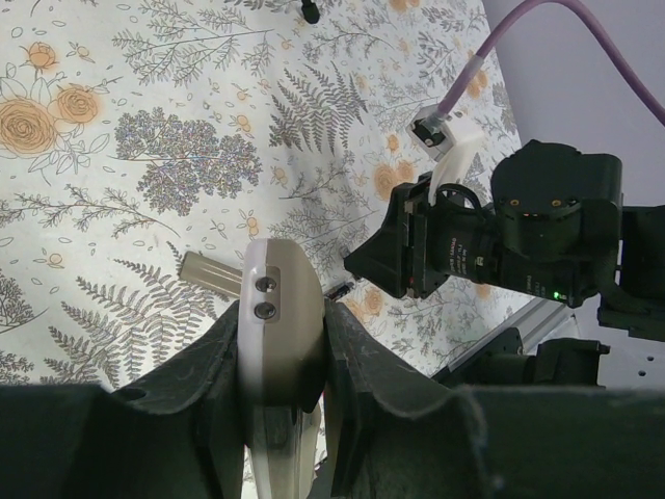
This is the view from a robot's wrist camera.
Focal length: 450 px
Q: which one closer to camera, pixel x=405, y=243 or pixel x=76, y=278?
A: Pixel x=76, y=278.
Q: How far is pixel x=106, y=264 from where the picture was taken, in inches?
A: 12.3 inches.
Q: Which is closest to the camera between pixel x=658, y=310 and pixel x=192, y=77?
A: Pixel x=658, y=310.
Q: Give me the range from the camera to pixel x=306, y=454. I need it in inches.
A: 5.0 inches.
